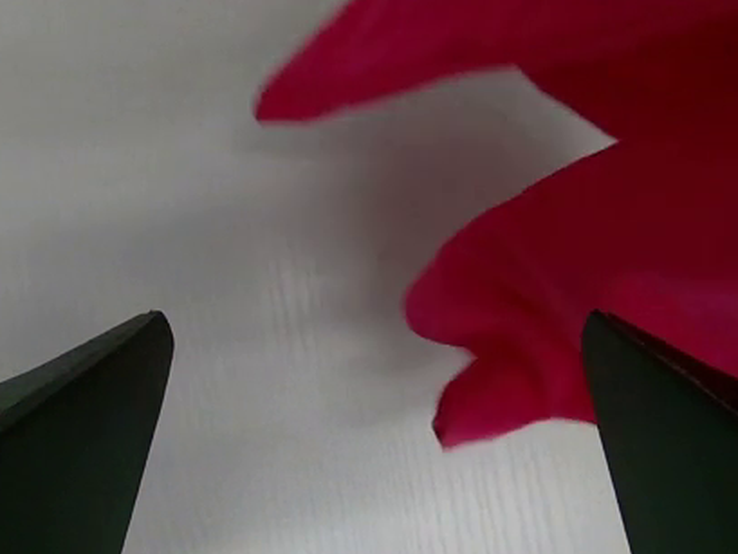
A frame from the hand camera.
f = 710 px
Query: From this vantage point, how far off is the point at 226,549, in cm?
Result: approx. 26.0 cm
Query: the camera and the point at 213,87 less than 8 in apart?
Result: no
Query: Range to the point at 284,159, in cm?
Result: approx. 26.8 cm
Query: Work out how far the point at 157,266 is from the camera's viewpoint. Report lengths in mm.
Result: approx. 258 mm
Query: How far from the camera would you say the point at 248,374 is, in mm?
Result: approx. 263 mm
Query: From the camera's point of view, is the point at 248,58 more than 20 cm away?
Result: yes
